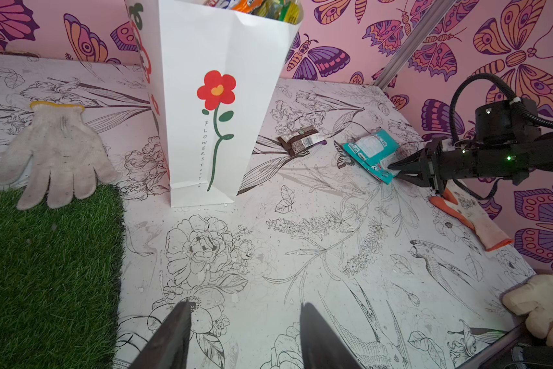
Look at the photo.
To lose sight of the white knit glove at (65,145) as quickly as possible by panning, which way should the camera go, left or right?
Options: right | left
right
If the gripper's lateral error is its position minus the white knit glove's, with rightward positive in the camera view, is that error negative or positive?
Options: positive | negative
positive
